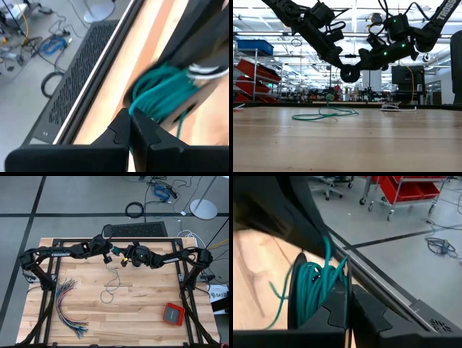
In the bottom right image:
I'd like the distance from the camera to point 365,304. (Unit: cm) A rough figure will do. 8 cm
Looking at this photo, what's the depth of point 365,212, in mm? 3052 mm
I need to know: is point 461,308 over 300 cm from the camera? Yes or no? No
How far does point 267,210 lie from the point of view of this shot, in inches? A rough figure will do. 5 in
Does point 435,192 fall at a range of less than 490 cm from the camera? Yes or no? Yes
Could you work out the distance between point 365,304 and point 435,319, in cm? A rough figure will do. 58 cm
